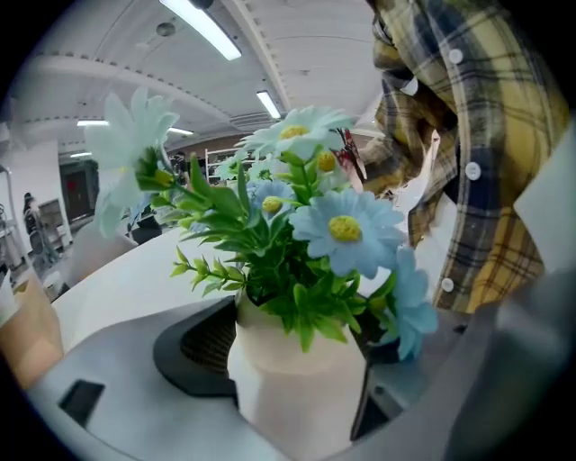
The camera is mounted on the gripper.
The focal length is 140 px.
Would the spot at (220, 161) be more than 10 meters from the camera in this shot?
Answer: no
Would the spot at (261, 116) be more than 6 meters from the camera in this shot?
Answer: no
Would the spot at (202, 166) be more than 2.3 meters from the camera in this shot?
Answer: yes
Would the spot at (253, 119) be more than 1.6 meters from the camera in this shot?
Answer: yes
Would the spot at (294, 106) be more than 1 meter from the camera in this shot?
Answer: yes
